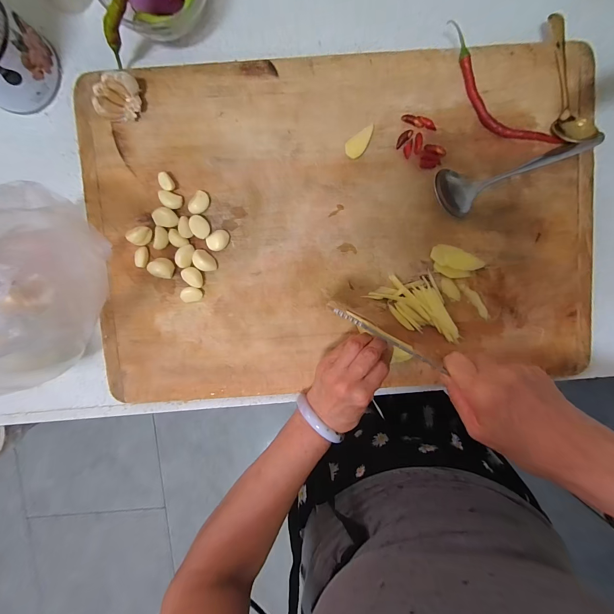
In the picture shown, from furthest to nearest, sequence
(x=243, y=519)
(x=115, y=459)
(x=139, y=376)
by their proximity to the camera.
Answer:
(x=115, y=459)
(x=139, y=376)
(x=243, y=519)

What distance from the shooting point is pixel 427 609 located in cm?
18.4

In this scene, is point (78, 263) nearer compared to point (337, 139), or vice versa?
point (337, 139)

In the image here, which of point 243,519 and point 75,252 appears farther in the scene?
point 75,252

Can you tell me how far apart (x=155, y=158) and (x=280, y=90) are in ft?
0.549

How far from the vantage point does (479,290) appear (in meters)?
0.361

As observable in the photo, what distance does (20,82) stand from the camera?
335mm

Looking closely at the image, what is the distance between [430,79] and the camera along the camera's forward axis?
34.2 cm

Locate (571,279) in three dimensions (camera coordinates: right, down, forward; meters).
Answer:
(0.320, -0.034, 0.358)

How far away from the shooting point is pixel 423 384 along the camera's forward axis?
37.5cm

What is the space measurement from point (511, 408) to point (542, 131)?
1.086 ft

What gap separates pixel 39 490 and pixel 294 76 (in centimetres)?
170.7

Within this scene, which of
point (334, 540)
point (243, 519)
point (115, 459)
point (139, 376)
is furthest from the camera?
point (115, 459)

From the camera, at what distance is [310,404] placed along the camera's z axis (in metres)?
0.343

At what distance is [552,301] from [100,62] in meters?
0.633

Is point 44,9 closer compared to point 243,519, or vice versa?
point 243,519

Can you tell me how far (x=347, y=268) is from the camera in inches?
14.48

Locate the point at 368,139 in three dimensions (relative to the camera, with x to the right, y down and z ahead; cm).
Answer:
(7.2, -19.6, 34.7)

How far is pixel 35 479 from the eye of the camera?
119.6cm

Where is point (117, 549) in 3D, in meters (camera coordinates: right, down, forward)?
(-0.808, 1.033, 1.264)

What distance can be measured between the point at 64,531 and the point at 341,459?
148.4 cm

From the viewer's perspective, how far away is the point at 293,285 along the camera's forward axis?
0.369 meters

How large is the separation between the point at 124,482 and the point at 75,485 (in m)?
0.194
